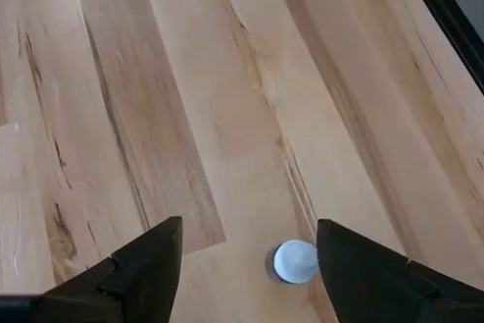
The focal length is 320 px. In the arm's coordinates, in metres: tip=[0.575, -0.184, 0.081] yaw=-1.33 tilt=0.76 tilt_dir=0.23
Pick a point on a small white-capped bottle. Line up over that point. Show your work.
Small white-capped bottle: pixel (296, 262)
Where the gripper would land: (245, 261)
Error right in the image ≈ 0.018 m
Error up in the image ≈ -0.006 m
Image right, in the arm's axes = (cos(yaw), sin(yaw)) = (cos(-1.33), sin(-1.33)) = (0.238, -0.971)
Image up, in the arm's axes = (-sin(yaw), cos(yaw)) = (0.971, 0.238)
Move = error right × image right + error up × image up = 0.018 × (0.238, -0.971) + (-0.006) × (0.971, 0.238) = (-0.002, -0.019) m
Goal = tip + move = (0.575, -0.184) + (-0.002, -0.019) = (0.573, -0.203) m
Distance to move = √((-0.002)² + (-0.019)²) = 0.019 m
Lined up before moving (within 0.02 m)? 0.019 < 0.02, so yes
